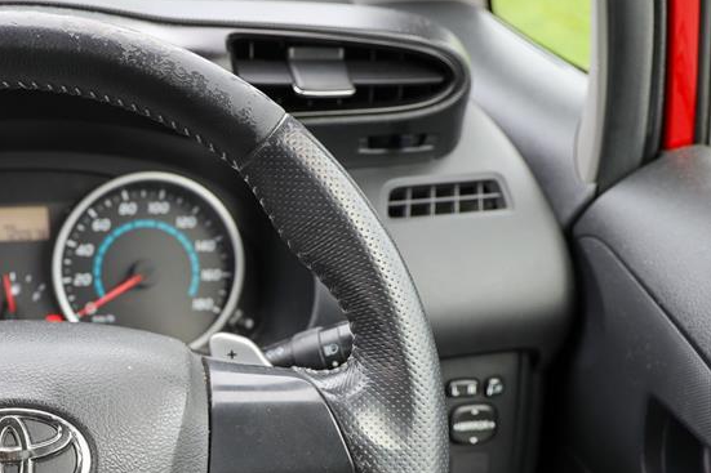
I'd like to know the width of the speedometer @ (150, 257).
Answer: 10.7 centimeters
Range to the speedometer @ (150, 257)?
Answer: 117.2 centimeters
